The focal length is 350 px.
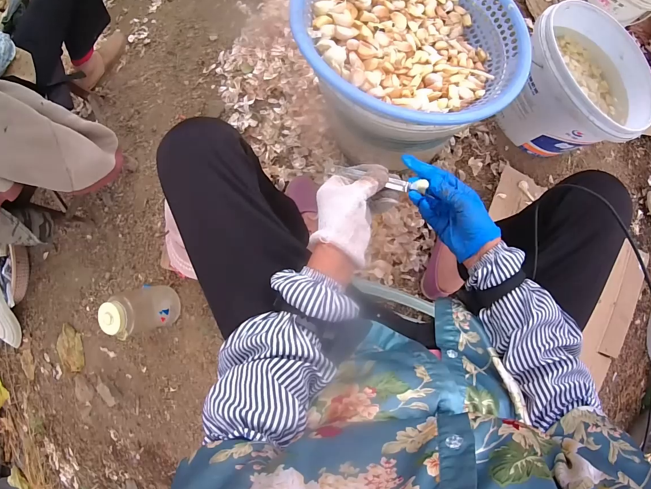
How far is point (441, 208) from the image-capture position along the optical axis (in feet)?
1.431

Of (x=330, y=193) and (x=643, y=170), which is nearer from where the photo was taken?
(x=330, y=193)

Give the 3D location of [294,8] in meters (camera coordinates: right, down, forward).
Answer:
(-0.049, -0.321, 0.398)

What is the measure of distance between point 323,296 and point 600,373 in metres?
0.963

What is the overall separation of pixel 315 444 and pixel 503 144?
82.6cm

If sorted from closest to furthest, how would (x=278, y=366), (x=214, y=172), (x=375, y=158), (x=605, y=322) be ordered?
1. (x=278, y=366)
2. (x=214, y=172)
3. (x=375, y=158)
4. (x=605, y=322)

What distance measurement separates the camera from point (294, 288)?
36.9 cm

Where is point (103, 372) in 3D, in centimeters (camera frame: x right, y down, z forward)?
(-65.8, 35.4, 82.5)

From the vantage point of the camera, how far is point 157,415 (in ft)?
2.669

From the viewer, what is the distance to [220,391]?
329 mm

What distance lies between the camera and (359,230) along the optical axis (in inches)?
15.60

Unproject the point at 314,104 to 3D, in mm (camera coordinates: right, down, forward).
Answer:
(-32, -336, 801)

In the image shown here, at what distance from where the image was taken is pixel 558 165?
0.783 metres

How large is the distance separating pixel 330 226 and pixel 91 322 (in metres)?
0.850

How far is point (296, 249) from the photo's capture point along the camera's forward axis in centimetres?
44.5

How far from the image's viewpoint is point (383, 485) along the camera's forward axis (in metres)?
0.188

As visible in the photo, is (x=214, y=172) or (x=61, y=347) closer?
(x=214, y=172)

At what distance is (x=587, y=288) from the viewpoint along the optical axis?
391mm

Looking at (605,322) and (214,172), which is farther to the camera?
(605,322)

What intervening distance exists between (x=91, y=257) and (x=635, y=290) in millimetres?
1607

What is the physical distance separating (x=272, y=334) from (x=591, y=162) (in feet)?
3.279

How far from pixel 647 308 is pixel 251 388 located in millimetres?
1200

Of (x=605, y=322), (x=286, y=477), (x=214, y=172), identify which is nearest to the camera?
(x=286, y=477)
